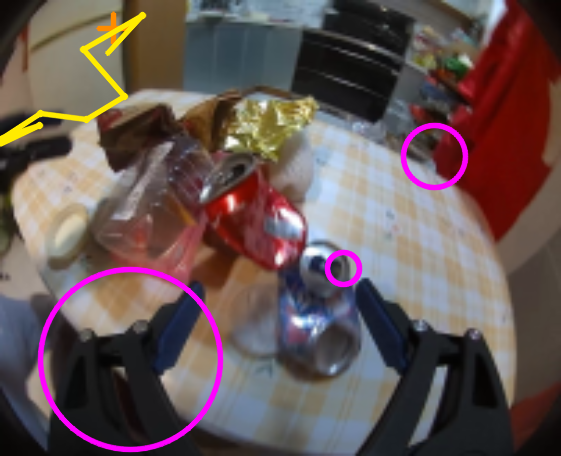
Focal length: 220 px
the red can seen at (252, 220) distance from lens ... 14.9 centimeters
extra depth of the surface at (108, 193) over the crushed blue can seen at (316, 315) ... 6.2 centimeters
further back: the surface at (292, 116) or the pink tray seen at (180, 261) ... the surface at (292, 116)
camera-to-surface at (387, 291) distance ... 22.7 centimeters
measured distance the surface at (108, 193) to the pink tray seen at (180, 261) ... 21.0 centimeters
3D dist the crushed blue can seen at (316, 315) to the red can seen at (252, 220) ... 10.7 centimeters
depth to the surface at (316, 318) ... 18.2 centimeters
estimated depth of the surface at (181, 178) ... 15.8 centimeters
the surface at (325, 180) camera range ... 33.4 centimeters
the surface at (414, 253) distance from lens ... 27.2 centimeters
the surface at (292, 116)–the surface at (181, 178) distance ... 17.3 centimeters
